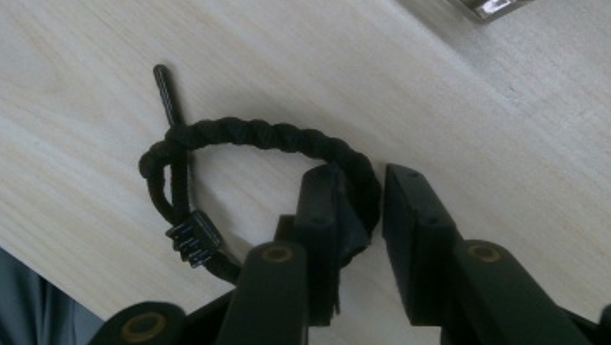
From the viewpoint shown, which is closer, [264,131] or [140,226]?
[264,131]

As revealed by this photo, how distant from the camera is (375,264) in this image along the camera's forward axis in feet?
0.39

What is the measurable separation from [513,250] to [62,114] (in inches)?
5.85

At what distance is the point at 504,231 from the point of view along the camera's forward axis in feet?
0.37

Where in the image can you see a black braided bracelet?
(247,136)

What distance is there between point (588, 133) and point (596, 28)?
0.03 meters

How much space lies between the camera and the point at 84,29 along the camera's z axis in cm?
11.2

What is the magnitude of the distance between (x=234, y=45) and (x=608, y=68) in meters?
0.10

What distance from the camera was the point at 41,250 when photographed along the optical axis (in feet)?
0.44

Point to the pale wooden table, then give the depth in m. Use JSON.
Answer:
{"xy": [518, 136], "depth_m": 0.104}

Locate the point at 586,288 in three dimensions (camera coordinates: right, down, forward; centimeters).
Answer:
(9.0, 3.7, 11.3)

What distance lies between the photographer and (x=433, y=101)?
10.5cm

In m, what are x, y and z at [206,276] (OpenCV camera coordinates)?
(-0.032, 0.034, 0.124)

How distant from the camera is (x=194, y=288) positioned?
0.421 feet

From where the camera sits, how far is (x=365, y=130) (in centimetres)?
10.9

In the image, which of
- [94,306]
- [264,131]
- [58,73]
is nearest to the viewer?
[264,131]

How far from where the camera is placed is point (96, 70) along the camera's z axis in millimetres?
115

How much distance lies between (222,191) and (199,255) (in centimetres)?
2.2

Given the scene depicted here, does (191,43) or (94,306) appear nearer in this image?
(191,43)
